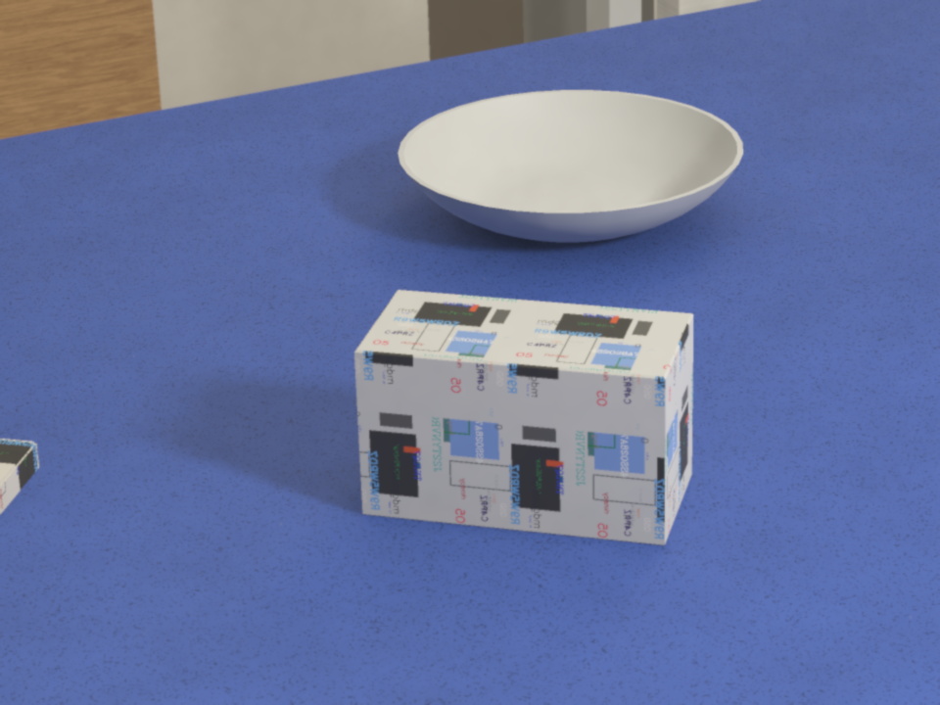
### what depth is the bowl at [571, 163] at
Roughly 55.8 in

### Report the depth value at the spot at [687, 432].
Roughly 42.3 in

### Camera-to-spot at [595, 23] range?
Roughly 103.3 in

